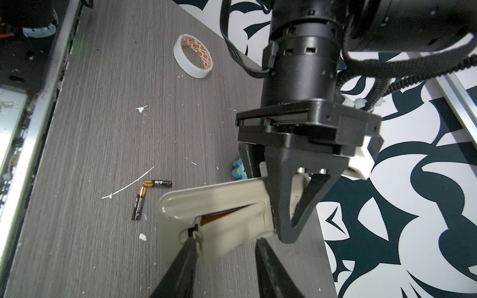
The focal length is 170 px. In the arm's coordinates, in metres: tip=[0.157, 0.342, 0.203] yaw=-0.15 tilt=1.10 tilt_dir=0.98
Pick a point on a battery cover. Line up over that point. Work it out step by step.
Battery cover: pixel (232, 224)
Spot straight below the gripper: (203, 245)
Offset right in the image: about 0.018 m
Offset up in the image: about 0.013 m
Image right, in the arm's axes = (cos(yaw), sin(yaw)) = (cos(-0.15), sin(-0.15)) = (0.989, -0.149)
Image up, in the arm's axes = (-sin(yaw), cos(yaw)) = (0.149, 0.989)
Move = offset right * image right + offset up * image up = 0.018 * (0.989, -0.149) + 0.013 * (0.149, 0.989) = (0.020, 0.010) m
Goal = tip + move = (0.157, 0.342) + (0.020, 0.010) = (0.177, 0.352) m
Length of the move = sqrt(0.020^2 + 0.010^2) = 0.022 m
Lined up before moving (within 0.02 m)? 0.022 >= 0.02, so no
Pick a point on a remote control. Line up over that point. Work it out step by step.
Remote control: pixel (206, 199)
Spot straight below the gripper: (203, 245)
Offset right in the image: about -0.003 m
Offset up in the image: about 0.027 m
Image right, in the arm's axes = (cos(yaw), sin(yaw)) = (cos(-0.15), sin(-0.15)) = (0.989, -0.149)
Image up, in the arm's axes = (-sin(yaw), cos(yaw)) = (0.149, 0.989)
Move = offset right * image right + offset up * image up = -0.003 * (0.989, -0.149) + 0.027 * (0.149, 0.989) = (0.001, 0.027) m
Goal = tip + move = (0.157, 0.342) + (0.001, 0.027) = (0.158, 0.369) m
Length of the move = sqrt(0.001^2 + 0.027^2) = 0.027 m
Lined up before moving (within 0.02 m)? 0.027 >= 0.02, so no
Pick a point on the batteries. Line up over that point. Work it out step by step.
Batteries: pixel (138, 204)
Spot straight below the gripper: (203, 245)
Offset right in the image: about -0.008 m
Offset up in the image: about 0.048 m
Image right, in the arm's axes = (cos(yaw), sin(yaw)) = (cos(-0.15), sin(-0.15)) = (0.989, -0.149)
Image up, in the arm's axes = (-sin(yaw), cos(yaw)) = (0.149, 0.989)
Move = offset right * image right + offset up * image up = -0.008 * (0.989, -0.149) + 0.048 * (0.149, 0.989) = (-0.001, 0.049) m
Goal = tip + move = (0.157, 0.342) + (-0.001, 0.049) = (0.156, 0.391) m
Length of the move = sqrt((-0.001)^2 + 0.049^2) = 0.049 m
Lined up before moving (within 0.02 m)? 0.049 >= 0.02, so no
